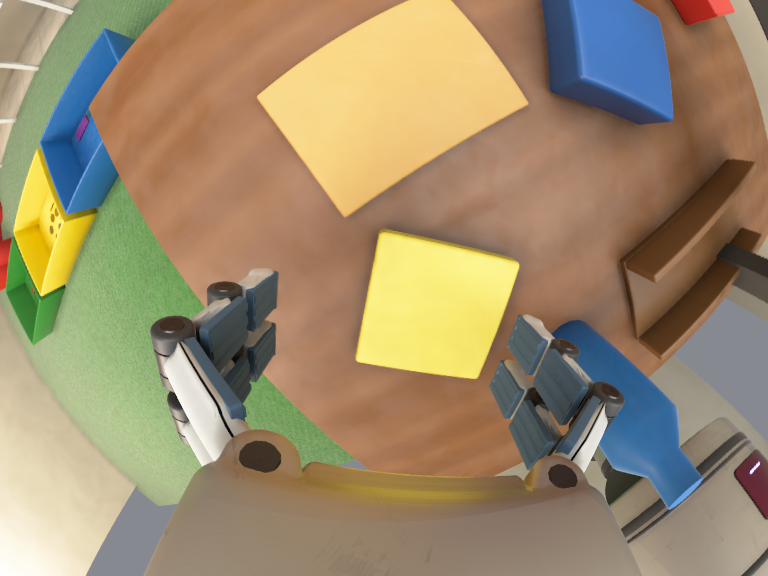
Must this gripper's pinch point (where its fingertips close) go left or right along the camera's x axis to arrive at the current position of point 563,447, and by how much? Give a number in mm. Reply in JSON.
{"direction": "right", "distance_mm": 42}

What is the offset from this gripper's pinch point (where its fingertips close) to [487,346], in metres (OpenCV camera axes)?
(0.065, 0.016, 0.045)

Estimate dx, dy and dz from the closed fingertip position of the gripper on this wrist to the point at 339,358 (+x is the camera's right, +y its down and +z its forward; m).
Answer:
(-0.038, 0.028, 0.066)

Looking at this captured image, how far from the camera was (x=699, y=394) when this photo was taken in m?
0.678

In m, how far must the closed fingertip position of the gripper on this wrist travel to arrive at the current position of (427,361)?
0.060

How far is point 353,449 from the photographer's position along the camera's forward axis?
250 mm

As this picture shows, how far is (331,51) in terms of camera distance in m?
0.137

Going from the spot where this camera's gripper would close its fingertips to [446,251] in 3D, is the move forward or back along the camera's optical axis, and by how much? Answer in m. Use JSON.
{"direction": "forward", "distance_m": 0.023}

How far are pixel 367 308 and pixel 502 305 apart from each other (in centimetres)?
8.6

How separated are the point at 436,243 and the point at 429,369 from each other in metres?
0.087

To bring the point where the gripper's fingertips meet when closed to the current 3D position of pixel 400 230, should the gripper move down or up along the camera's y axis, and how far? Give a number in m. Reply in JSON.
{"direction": "up", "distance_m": 0.060}

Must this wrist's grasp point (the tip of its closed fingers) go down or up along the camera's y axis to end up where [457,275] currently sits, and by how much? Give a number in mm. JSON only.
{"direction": "up", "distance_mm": 32}

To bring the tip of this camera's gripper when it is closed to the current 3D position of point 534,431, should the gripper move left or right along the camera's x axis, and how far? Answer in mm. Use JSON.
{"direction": "right", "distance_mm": 58}

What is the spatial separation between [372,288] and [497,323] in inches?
3.35

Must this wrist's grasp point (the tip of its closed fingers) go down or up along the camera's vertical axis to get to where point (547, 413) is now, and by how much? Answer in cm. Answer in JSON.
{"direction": "down", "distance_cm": 3.2}

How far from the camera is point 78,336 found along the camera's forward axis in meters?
1.156

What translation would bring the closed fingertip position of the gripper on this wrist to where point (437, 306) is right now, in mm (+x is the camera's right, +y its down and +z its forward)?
(28, -13, 35)

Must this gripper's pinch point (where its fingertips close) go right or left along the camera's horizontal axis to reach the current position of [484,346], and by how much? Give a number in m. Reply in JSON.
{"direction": "right", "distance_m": 0.063}

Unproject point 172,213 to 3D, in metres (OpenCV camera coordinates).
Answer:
(-0.154, -0.054, 0.175)

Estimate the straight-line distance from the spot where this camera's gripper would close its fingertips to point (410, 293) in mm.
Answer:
40
